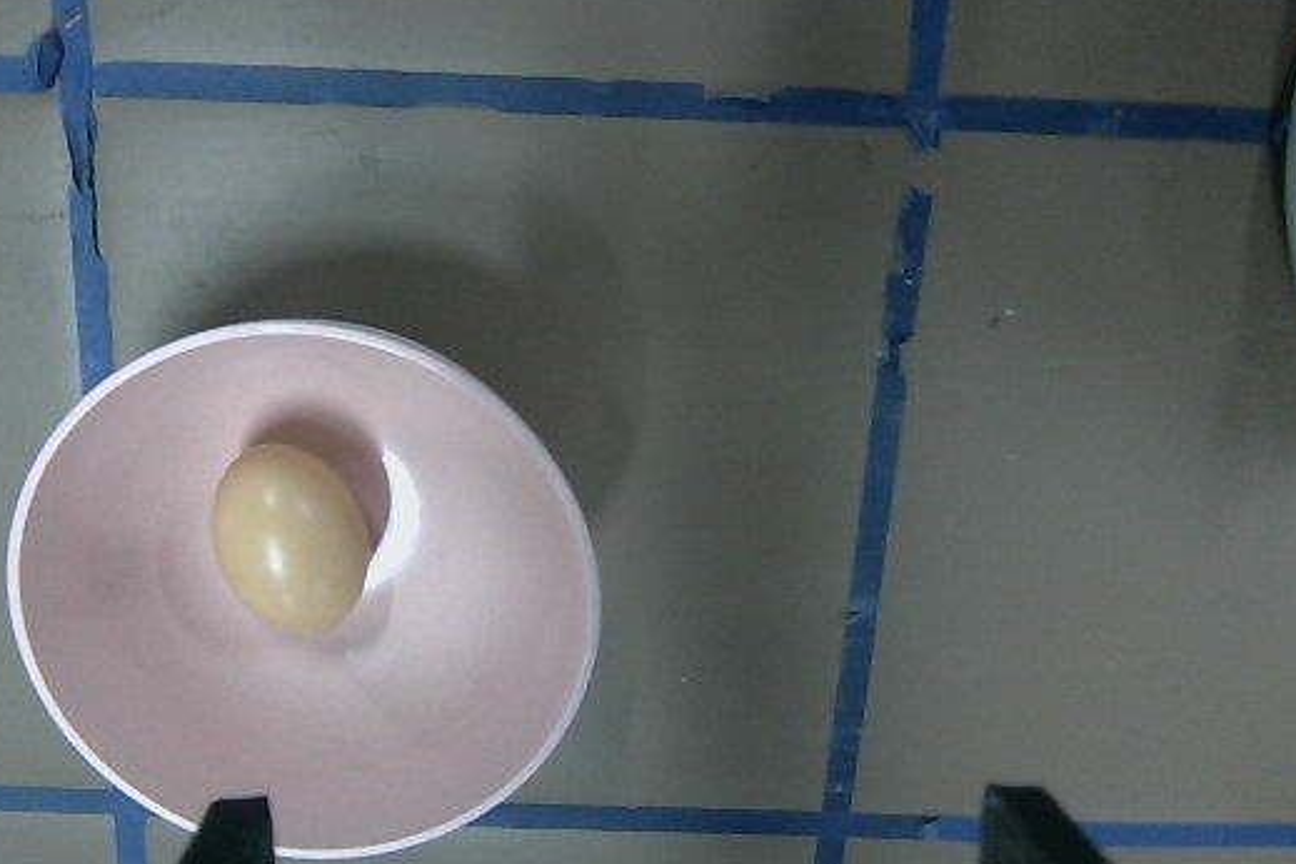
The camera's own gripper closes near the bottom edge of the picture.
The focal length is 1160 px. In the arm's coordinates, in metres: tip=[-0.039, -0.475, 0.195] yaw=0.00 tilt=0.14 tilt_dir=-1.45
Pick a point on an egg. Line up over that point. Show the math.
Egg: at (290, 540)
Spot straight below the gripper: (573, 514)
Offset right in the picture ≈ -0.078 m
Offset up in the picture ≈ -0.018 m
Picture right, in the arm's axes = (cos(yaw), sin(yaw)) = (cos(0.00), sin(0.00)) = (1.000, 0.000)
Picture up, in the arm's axes = (-sin(yaw), cos(yaw)) = (0.000, 1.000)
Move = offset right * picture right + offset up * picture up = -0.078 * (1.000, 0.000) + (-0.018) * (0.000, 1.000) = (-0.078, -0.018) m
Goal = tip + move = (-0.039, -0.475) + (-0.078, -0.018) = (-0.117, -0.493) m
Length of the move = sqrt((-0.078)^2 + (-0.018)^2) = 0.080 m
Already lined up (within 0.02 m)? 0.080 >= 0.02, so no
